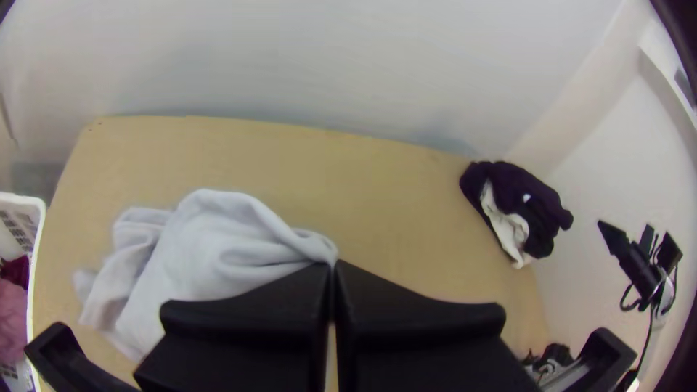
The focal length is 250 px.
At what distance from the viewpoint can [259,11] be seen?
332 mm

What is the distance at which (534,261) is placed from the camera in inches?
24.40

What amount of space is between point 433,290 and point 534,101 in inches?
33.48

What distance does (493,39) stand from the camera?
443mm

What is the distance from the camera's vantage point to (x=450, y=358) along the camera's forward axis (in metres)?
0.036

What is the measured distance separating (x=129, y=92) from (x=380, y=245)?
595 millimetres

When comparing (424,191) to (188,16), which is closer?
(188,16)

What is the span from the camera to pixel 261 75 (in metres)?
0.444

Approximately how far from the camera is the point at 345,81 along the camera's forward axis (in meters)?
0.510

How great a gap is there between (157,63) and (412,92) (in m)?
0.588

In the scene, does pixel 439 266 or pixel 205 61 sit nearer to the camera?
pixel 205 61

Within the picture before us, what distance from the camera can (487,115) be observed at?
2.305 feet

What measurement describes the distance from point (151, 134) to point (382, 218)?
1.600 feet

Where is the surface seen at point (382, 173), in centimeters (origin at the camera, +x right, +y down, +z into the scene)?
(11.6, -6.0, 55.0)

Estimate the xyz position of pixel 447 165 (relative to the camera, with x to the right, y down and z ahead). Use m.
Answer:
(0.348, -0.104, 0.686)

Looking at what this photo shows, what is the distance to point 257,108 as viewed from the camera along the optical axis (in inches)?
20.03

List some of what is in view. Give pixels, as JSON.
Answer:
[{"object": "bunched pale-grey t-shirt", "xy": [210, 253]}]

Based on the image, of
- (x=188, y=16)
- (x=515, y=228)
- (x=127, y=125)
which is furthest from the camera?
(x=515, y=228)
